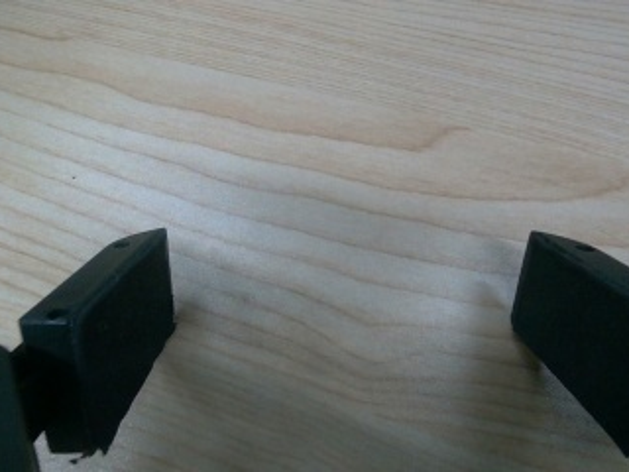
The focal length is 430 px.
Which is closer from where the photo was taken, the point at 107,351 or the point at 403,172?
the point at 107,351

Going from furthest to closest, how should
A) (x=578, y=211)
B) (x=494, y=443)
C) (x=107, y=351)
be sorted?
(x=578, y=211) > (x=494, y=443) > (x=107, y=351)

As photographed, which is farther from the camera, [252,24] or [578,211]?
[252,24]

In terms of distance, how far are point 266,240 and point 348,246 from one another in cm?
2.1

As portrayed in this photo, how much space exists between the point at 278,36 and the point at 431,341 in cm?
11.1

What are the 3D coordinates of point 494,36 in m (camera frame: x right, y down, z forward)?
(0.062, -0.069, 0.148)

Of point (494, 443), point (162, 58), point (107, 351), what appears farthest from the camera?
point (162, 58)

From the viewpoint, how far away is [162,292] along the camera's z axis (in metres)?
0.083

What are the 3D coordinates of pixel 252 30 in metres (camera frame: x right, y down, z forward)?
(-0.022, -0.071, 0.147)

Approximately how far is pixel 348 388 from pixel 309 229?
0.041 m

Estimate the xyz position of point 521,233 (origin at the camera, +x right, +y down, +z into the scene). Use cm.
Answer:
(5.4, -0.1, 11.3)

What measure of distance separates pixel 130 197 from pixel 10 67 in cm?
7.1

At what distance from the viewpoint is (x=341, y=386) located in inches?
3.69

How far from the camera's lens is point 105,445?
0.210 feet

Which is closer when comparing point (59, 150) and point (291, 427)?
point (291, 427)

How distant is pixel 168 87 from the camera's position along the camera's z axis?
13.4cm

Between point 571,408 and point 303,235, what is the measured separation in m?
0.071

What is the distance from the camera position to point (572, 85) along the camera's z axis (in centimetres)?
13.8

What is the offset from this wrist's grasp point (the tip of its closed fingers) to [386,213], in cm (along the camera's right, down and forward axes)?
(1.4, -1.5, 0.2)

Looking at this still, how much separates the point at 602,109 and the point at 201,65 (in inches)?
5.00

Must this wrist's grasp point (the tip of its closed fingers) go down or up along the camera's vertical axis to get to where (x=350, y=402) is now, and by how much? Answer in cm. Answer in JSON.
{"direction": "down", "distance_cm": 2.7}

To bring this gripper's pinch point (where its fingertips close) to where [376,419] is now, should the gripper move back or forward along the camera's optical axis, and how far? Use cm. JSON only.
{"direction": "back", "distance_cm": 2.2}

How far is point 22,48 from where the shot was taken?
0.464 feet

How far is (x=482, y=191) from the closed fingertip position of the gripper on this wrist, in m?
0.046

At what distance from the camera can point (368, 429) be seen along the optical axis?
0.295ft

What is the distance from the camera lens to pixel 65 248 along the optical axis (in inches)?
4.22

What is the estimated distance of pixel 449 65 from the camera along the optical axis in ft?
0.463
